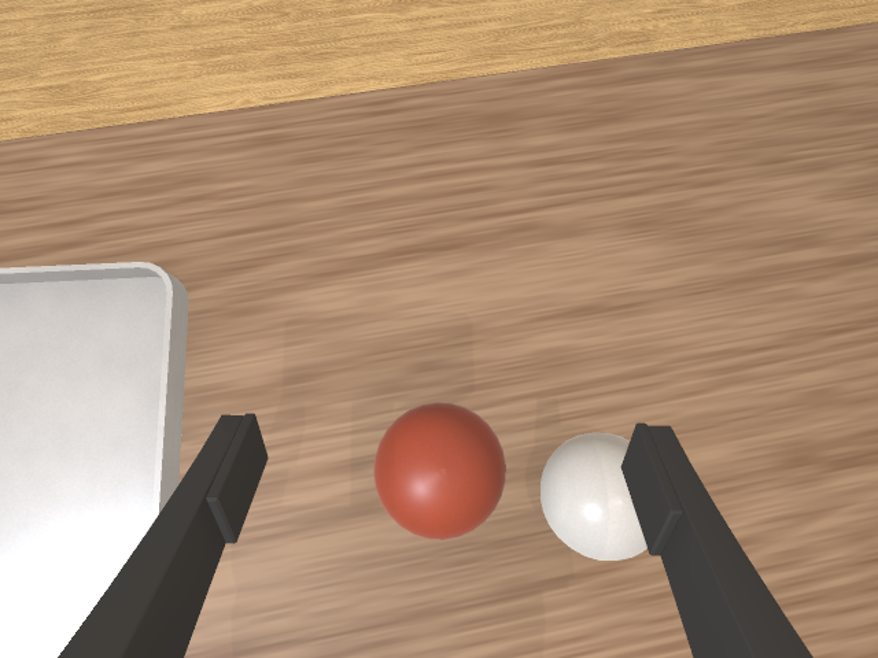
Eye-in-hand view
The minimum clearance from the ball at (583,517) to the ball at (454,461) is 1.3 centimetres.
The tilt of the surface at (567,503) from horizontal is 51°.
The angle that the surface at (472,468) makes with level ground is 25°.
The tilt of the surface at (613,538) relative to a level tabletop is 35°.
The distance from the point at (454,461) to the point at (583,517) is 4.2 centimetres.
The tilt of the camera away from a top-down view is 13°.
